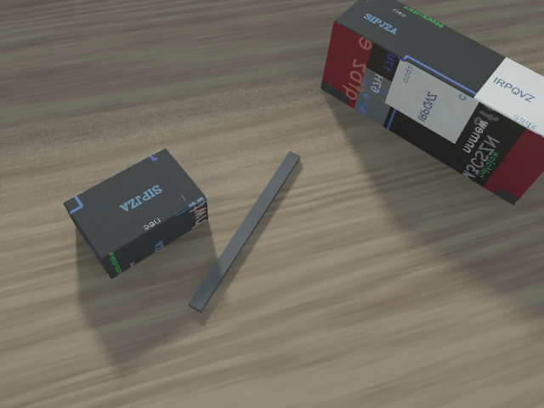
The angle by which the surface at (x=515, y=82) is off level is 0 deg.
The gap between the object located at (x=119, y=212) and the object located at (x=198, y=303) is 1.0 in.
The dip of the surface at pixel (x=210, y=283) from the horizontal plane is 0 deg.
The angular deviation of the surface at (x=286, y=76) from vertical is 90 deg.
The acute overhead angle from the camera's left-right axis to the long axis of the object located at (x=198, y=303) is 62 deg.
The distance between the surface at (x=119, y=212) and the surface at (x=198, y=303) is 3.2 in.
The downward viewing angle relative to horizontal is 58 deg.
